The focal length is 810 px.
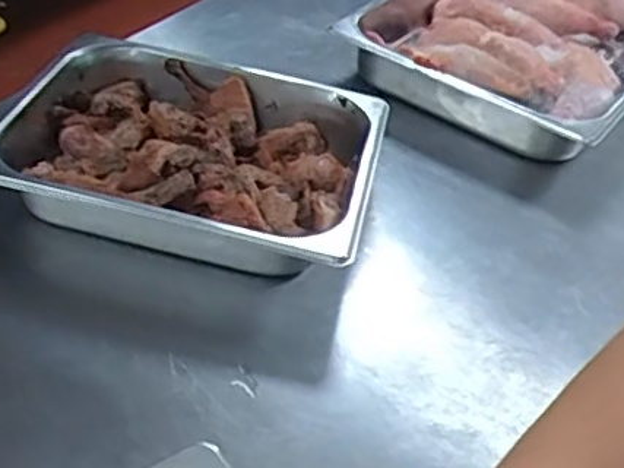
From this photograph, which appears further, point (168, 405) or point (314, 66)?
point (314, 66)

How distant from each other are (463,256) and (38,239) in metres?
0.376

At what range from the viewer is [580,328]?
67.8cm

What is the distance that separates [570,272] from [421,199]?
0.506 feet

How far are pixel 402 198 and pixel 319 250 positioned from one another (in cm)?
19.1

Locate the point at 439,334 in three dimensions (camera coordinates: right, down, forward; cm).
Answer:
(10.1, 8.0, 65.5)

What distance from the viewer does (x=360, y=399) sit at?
23.35 inches

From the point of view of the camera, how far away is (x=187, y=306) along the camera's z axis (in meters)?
0.654

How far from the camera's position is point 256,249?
2.108 feet

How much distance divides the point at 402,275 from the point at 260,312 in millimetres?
134

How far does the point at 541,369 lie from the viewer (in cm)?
64.0

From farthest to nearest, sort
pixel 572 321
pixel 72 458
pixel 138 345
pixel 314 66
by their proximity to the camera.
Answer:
pixel 314 66
pixel 572 321
pixel 138 345
pixel 72 458

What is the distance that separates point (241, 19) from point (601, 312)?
1.838 feet

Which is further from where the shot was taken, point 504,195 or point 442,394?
point 504,195

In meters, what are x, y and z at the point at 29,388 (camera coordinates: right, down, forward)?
(-0.196, 0.107, 0.557)

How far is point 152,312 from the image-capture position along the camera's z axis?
64.6 cm

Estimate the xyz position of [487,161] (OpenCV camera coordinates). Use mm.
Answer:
(187, -77, 880)

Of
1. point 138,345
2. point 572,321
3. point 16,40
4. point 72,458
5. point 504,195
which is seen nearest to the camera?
point 72,458

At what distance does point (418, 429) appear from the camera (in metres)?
0.582

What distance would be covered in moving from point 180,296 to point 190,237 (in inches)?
2.09

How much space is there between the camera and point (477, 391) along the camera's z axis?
2.022 ft

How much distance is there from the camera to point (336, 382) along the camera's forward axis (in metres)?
0.601

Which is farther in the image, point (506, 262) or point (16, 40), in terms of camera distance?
point (16, 40)
